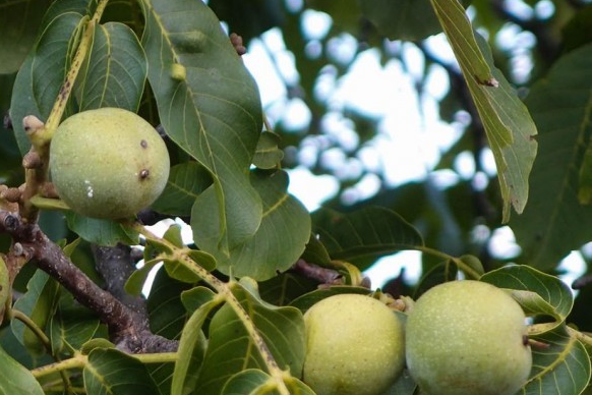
Let's figure out how wide the green walnut fruit at x=468, y=344 is. 51 millimeters.
Say the depth of the green walnut fruit at x=468, y=344. 617 millimeters.
Estimate the distance between the camera and the fruit pair at x=430, y=346. 622 millimeters.
